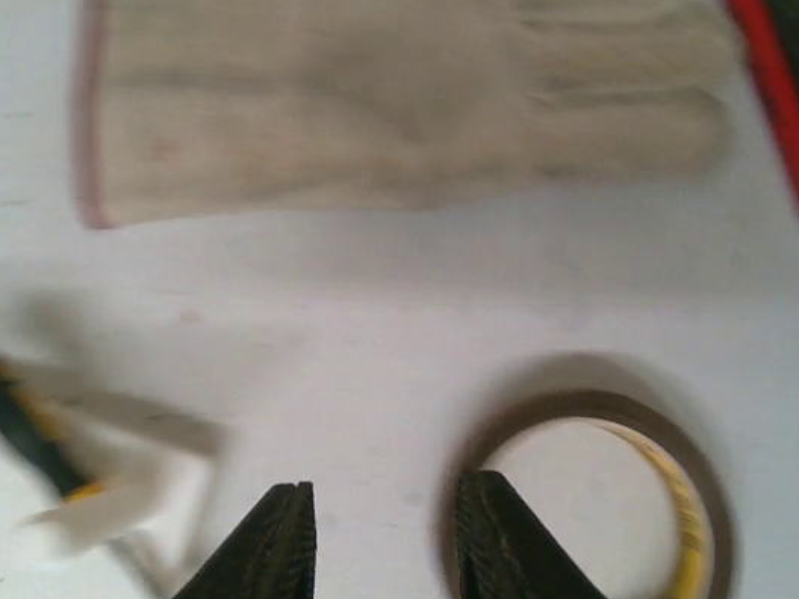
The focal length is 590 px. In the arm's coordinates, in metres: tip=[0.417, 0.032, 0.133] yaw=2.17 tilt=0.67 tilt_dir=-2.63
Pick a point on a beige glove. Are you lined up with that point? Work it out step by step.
Beige glove: pixel (277, 73)
Going straight down, the gripper lands at: (357, 458)
Error right in the picture ≈ -0.031 m
Error up in the picture ≈ 0.140 m
Picture right, in the arm's axes = (cos(yaw), sin(yaw)) = (cos(2.17), sin(2.17)) = (-0.564, 0.826)
Picture up, in the arm's axes = (-sin(yaw), cos(yaw)) = (-0.826, -0.564)
Move = error right × picture right + error up × picture up = -0.031 × (-0.564, 0.826) + 0.140 × (-0.826, -0.564) = (-0.098, -0.105) m
Goal = tip + move = (0.417, 0.032) + (-0.098, -0.105) = (0.319, -0.073) m
Distance to move = √((-0.098)² + (-0.105)²) = 0.144 m
Lined up (within 0.02 m)? 0.144 ≥ 0.02, so no
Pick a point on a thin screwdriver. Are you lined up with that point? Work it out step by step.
Thin screwdriver: pixel (35, 436)
Going straight down, the gripper lands at: (357, 458)
Error right in the picture ≈ -0.101 m
Error up in the picture ≈ 0.008 m
Picture right, in the arm's axes = (cos(yaw), sin(yaw)) = (cos(2.17), sin(2.17)) = (-0.564, 0.826)
Picture up, in the arm's axes = (-sin(yaw), cos(yaw)) = (-0.826, -0.564)
Move = error right × picture right + error up × picture up = -0.101 × (-0.564, 0.826) + 0.008 × (-0.826, -0.564) = (0.050, -0.088) m
Goal = tip + move = (0.417, 0.032) + (0.050, -0.088) = (0.467, -0.056) m
Distance to move = √(0.050² + (-0.088)²) = 0.101 m
Lined up (within 0.02 m)? 0.101 ≥ 0.02, so no
